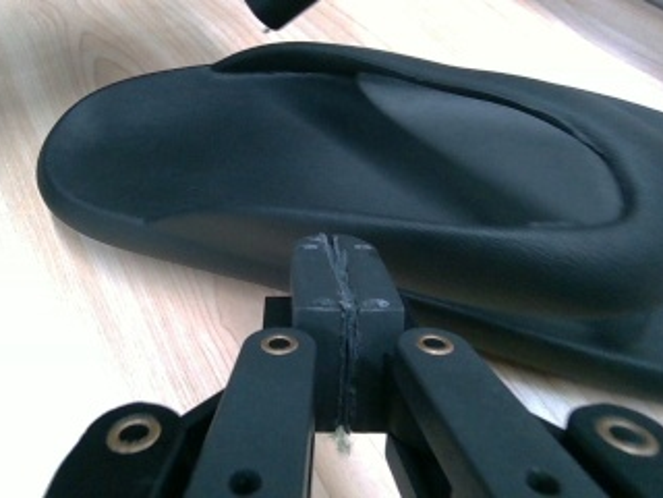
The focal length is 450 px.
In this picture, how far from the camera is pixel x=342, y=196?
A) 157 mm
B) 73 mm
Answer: A)
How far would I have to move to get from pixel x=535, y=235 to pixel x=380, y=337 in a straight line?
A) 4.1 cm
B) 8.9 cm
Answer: A)
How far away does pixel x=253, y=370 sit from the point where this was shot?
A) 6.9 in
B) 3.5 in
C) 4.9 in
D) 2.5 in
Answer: D)
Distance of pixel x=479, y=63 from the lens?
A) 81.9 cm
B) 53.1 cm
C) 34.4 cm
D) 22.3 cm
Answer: D)
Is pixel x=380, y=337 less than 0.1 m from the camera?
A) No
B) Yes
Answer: B)
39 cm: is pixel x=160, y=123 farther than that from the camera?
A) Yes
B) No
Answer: B)
